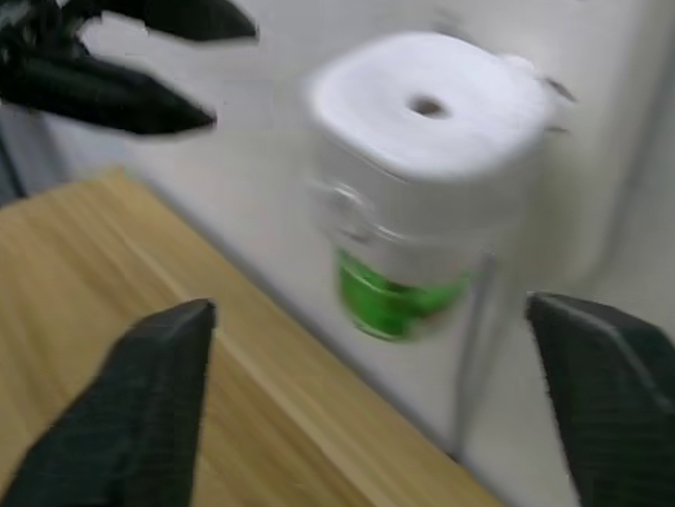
For this image, determine the depth of the spot at pixel x=307, y=313.
43.7 cm
For this image, determine the depth of the spot at pixel x=281, y=319.
44.9 cm
For this image, determine the depth of the spot at pixel x=410, y=242.
15.9 cm
For this image, determine the depth of the spot at pixel x=154, y=339.
8.2 cm
For this image, determine the depth of the spot at pixel x=322, y=404.
38.7 cm
For this image, determine the depth of the spot at pixel x=57, y=208.
57.3 cm
How far from the camera would you say the spot at pixel x=399, y=114 is?
15.5 cm
